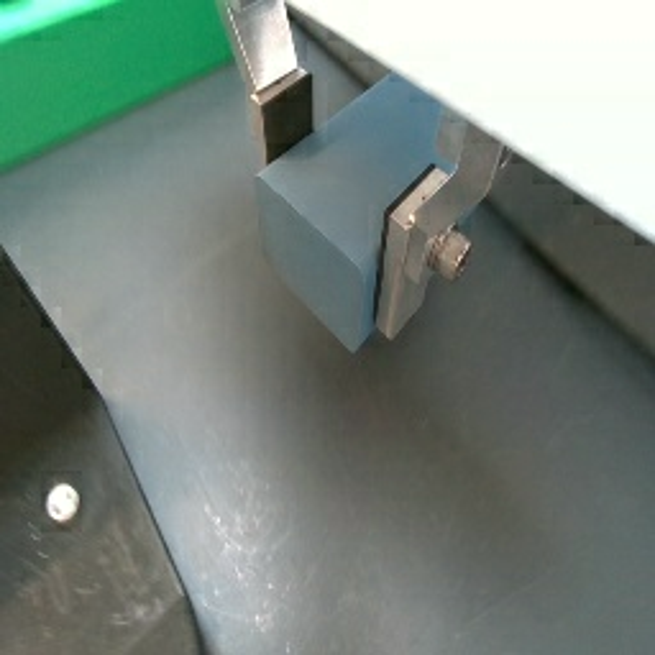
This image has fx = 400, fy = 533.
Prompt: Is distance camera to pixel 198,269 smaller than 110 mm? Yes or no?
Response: No.

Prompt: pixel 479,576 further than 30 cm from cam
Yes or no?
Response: No.

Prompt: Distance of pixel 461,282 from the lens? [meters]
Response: 0.207 m.

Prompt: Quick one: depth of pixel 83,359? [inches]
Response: 7.0 in.

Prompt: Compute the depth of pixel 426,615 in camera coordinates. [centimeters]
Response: 14.1 cm.

